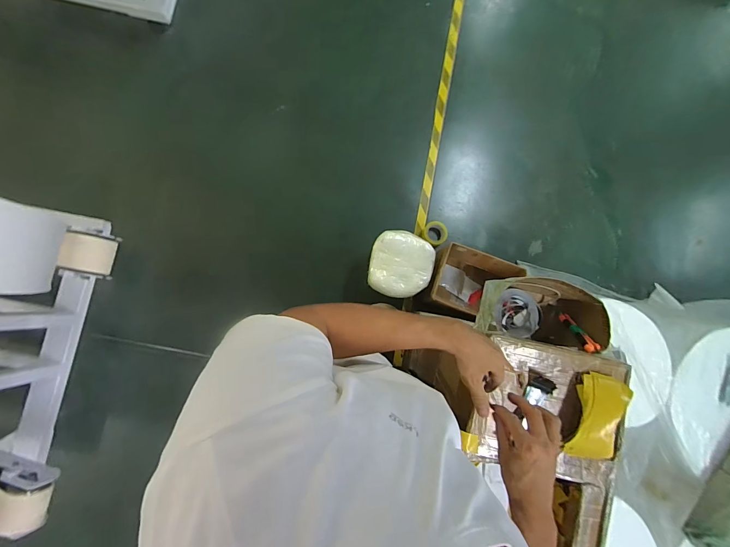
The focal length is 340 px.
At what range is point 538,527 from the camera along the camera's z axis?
18.42 inches

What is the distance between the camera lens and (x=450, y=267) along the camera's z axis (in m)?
1.574

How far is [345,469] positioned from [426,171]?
1.570 m

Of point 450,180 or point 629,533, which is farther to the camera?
point 450,180

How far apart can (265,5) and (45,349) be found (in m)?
1.764

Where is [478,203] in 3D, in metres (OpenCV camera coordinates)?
(0.542, -0.334, 1.602)

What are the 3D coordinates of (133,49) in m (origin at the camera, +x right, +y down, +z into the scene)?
(-1.158, -1.120, 1.682)

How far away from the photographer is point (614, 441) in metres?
0.676

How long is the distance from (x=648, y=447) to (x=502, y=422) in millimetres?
996

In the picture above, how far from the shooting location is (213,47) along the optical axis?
1685 millimetres

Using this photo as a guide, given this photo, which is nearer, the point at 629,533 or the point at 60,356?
the point at 629,533

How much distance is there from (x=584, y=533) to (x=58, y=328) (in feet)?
5.938

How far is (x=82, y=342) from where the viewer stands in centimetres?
135.6

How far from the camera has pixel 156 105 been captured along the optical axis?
180.2 cm

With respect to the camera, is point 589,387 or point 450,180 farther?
point 450,180

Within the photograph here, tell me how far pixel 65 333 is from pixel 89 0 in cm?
151.8

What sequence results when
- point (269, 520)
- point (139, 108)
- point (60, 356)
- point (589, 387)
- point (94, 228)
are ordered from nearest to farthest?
point (269, 520), point (589, 387), point (94, 228), point (60, 356), point (139, 108)

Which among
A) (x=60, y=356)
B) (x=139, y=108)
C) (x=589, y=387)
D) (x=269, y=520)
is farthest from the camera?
(x=139, y=108)

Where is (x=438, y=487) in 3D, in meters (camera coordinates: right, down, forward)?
(0.054, 0.158, 0.248)

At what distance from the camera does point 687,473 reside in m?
1.111

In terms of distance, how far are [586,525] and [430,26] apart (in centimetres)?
195.7

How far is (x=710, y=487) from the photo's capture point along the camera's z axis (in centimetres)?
109.7

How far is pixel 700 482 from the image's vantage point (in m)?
1.101
